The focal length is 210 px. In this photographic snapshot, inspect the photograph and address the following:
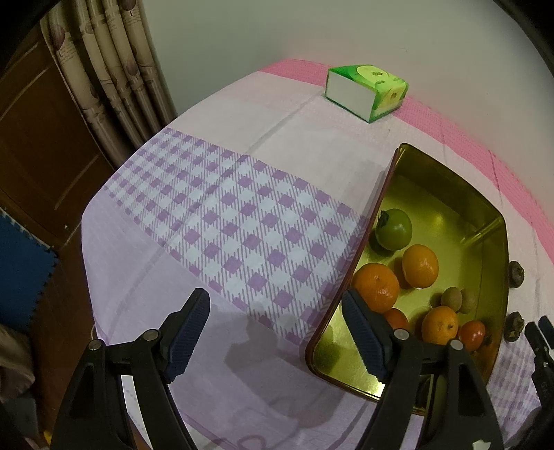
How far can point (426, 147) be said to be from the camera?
0.857 ft

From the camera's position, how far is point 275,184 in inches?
8.67

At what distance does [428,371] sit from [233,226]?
18.7 centimetres

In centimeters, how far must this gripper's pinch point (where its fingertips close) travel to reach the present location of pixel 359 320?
5.9

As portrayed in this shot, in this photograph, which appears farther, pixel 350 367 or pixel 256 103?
pixel 256 103

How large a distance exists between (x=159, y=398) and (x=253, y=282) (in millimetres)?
135

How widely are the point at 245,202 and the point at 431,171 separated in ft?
0.708

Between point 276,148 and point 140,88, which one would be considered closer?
point 276,148

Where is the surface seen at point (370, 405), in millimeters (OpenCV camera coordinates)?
(80, 144, 124)

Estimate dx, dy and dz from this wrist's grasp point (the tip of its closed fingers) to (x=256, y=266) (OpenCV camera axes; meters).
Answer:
(-0.016, -0.008, 0.051)

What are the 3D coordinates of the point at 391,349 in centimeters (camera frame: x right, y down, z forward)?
(4.4, 4.4, 6.4)

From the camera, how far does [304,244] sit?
0.626 ft

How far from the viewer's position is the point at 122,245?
0.632 ft

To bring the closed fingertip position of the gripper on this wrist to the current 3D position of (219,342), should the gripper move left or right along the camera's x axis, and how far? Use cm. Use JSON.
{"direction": "left", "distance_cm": 4.5}

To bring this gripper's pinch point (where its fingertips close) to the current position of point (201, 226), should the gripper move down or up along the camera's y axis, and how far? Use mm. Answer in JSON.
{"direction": "up", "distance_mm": 43}

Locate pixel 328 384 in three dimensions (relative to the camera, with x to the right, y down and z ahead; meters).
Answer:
(0.042, 0.119, 0.137)

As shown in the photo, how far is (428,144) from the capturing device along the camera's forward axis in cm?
26.6

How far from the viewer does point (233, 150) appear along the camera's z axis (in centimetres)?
24.7

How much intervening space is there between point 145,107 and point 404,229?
43.23 inches

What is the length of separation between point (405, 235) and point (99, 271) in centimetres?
31.7

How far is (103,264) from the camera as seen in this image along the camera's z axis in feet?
0.600

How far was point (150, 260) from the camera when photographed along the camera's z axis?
0.608ft

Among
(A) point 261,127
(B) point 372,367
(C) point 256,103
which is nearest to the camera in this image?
(B) point 372,367

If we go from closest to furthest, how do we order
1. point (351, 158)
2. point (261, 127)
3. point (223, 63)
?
point (351, 158) < point (261, 127) < point (223, 63)

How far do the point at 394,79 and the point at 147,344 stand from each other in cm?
44.9

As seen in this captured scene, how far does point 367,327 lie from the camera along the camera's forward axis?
0.079 metres

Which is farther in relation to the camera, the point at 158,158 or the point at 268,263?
the point at 158,158
